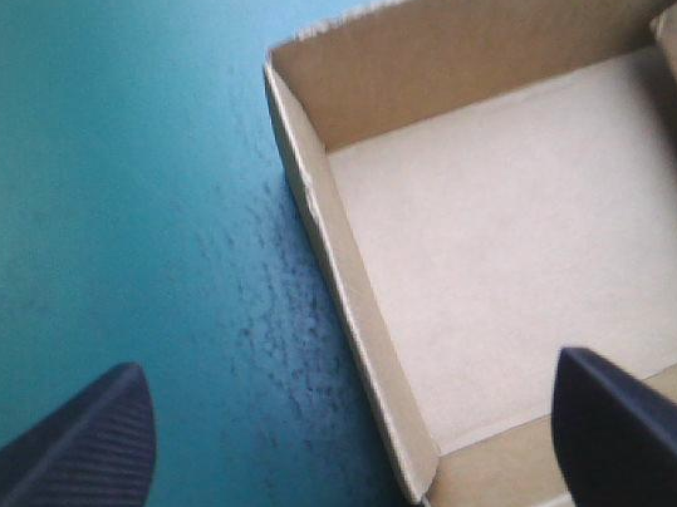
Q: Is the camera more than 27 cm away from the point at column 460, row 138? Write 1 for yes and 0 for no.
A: 1
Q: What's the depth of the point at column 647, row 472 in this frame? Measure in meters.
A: approximately 0.087 m
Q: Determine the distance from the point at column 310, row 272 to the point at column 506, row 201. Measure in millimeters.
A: approximately 126 mm
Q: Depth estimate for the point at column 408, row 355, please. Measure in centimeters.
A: approximately 34.7 cm
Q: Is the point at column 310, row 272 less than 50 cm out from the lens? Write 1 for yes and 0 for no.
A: 1
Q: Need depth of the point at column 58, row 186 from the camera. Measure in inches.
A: approximately 14.8 in
